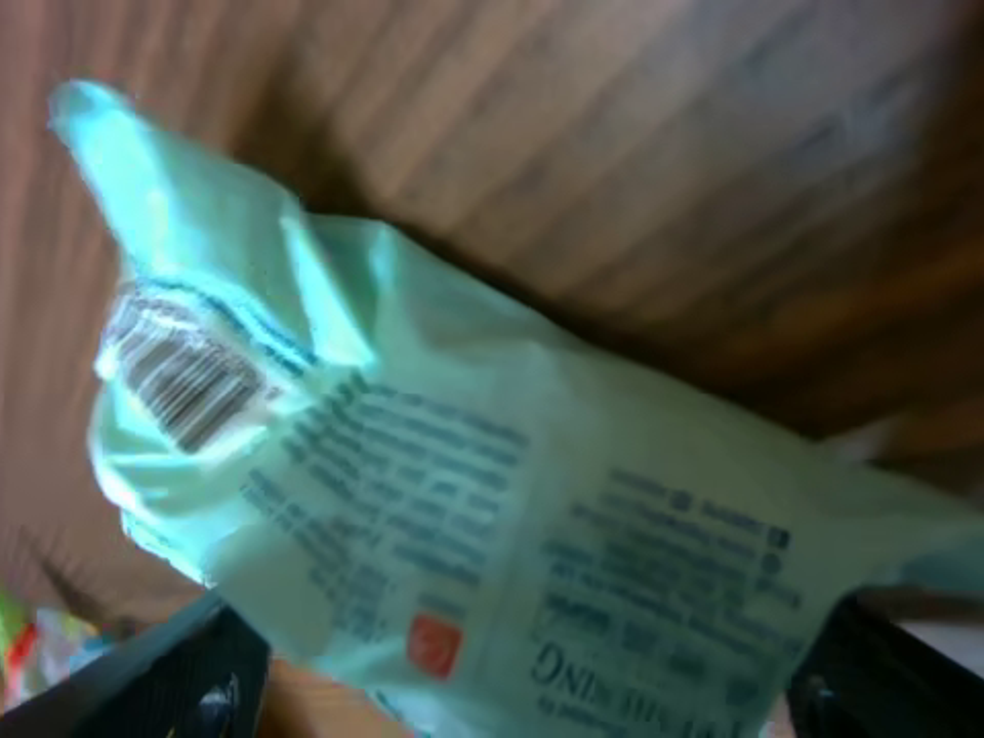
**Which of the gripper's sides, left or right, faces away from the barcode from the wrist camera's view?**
right

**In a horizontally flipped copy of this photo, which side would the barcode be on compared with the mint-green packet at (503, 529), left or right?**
right

